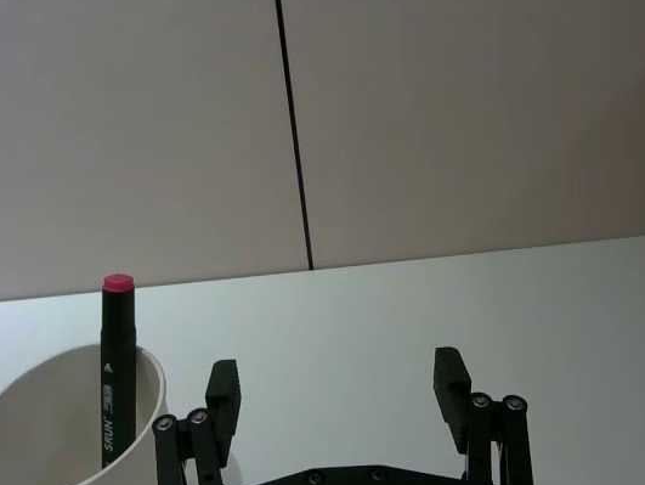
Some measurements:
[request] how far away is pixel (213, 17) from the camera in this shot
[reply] 34.7 cm
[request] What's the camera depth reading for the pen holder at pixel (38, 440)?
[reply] 25.5 cm
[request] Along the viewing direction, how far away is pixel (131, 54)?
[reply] 35.8 cm
